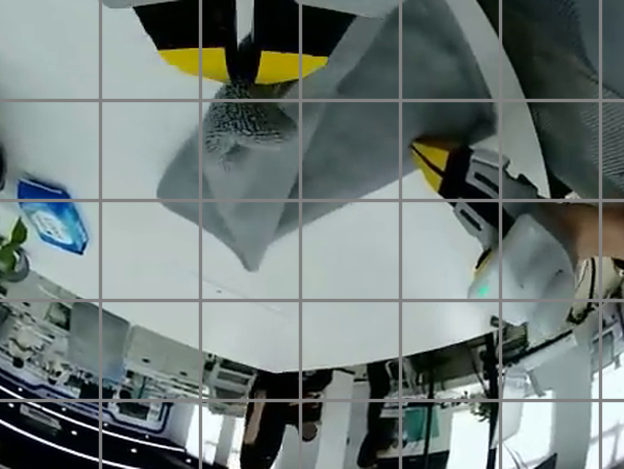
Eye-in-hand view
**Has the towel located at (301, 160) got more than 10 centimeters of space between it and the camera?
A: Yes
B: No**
A: Yes

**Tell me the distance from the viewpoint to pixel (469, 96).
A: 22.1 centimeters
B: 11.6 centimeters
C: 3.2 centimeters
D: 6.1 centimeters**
A: 22.1 centimeters

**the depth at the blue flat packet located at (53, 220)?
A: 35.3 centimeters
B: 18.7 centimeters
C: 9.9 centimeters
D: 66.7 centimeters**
A: 35.3 centimeters

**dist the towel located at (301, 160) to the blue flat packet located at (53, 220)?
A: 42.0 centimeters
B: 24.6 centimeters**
A: 42.0 centimeters

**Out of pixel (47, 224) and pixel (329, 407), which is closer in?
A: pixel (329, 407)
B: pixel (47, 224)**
B: pixel (47, 224)

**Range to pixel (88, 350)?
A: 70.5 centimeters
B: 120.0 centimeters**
B: 120.0 centimeters

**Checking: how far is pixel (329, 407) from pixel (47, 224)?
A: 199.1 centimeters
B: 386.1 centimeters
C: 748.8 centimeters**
B: 386.1 centimeters

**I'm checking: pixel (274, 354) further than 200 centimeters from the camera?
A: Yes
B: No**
B: No

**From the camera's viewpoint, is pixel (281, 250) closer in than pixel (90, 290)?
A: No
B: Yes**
B: Yes

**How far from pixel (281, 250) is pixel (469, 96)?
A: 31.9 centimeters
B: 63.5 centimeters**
A: 31.9 centimeters

